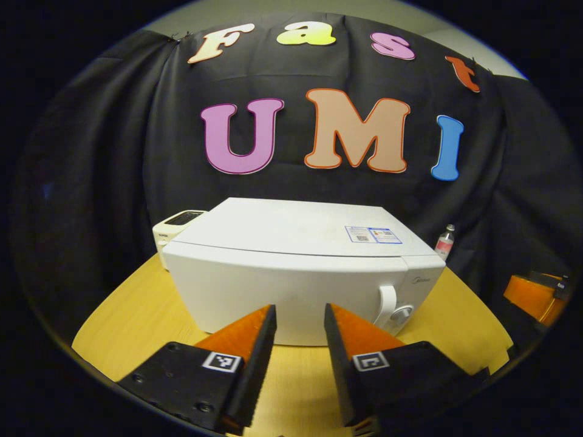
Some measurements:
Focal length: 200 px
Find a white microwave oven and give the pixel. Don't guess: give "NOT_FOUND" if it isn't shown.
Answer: column 297, row 267
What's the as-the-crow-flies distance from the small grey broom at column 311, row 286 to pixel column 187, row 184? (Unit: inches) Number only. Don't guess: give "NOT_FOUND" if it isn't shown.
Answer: NOT_FOUND
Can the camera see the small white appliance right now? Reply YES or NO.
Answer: YES
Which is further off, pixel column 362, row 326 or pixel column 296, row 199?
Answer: pixel column 296, row 199
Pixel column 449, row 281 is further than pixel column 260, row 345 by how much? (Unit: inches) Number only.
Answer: 14.1
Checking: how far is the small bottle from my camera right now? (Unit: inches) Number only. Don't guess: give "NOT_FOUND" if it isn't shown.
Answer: 18.8
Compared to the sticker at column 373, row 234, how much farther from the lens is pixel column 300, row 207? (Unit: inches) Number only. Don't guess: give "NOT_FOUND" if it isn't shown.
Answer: 4.9
